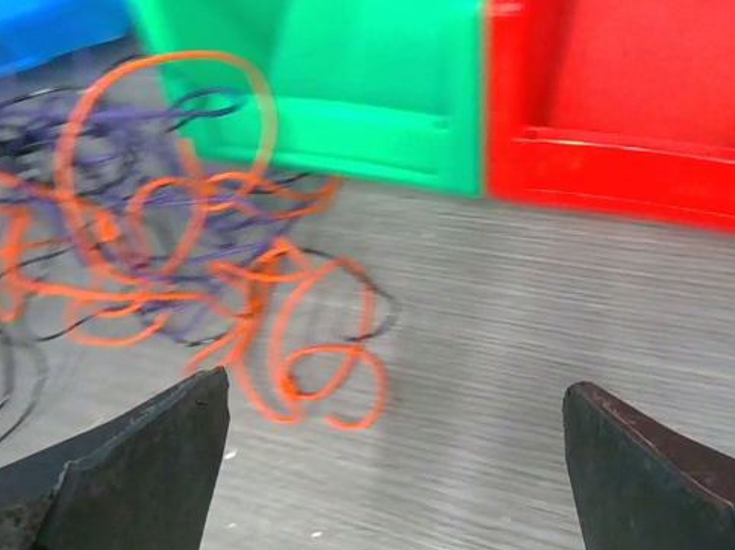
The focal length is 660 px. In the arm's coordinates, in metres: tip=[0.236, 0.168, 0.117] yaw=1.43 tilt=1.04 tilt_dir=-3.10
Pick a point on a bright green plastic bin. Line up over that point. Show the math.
Bright green plastic bin: at (355, 23)
Going straight down, the gripper lands at: (481, 397)
Error right in the picture ~ -0.049 m
Error up in the picture ~ 0.157 m
Picture right, in the arm's axes = (cos(yaw), sin(yaw)) = (cos(1.43), sin(1.43)) = (0.140, 0.990)
Picture up, in the arm's axes = (-sin(yaw), cos(yaw)) = (-0.990, 0.140)
Move = error right * picture right + error up * picture up = -0.049 * (0.140, 0.990) + 0.157 * (-0.990, 0.140) = (-0.162, -0.027) m
Goal = tip + move = (0.236, 0.168) + (-0.162, -0.027) = (0.074, 0.141) m
Length of the move = sqrt((-0.162)**2 + (-0.027)**2) = 0.164 m
Lined up before moving (within 0.02 m)? 0.164 >= 0.02, so no
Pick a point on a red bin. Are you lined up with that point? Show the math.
Red bin: at (729, 88)
Going straight down, the gripper lands at: (481, 397)
Error right in the picture ~ 0.091 m
Error up in the picture ~ 0.110 m
Picture right, in the arm's axes = (cos(yaw), sin(yaw)) = (cos(1.43), sin(1.43)) = (0.140, 0.990)
Picture up, in the arm's axes = (-sin(yaw), cos(yaw)) = (-0.990, 0.140)
Move = error right * picture right + error up * picture up = 0.091 * (0.140, 0.990) + 0.110 * (-0.990, 0.140) = (-0.096, 0.105) m
Goal = tip + move = (0.236, 0.168) + (-0.096, 0.105) = (0.140, 0.273) m
Length of the move = sqrt((-0.096)**2 + 0.105**2) = 0.142 m
Lined up (within 0.02 m)? 0.142 >= 0.02, so no
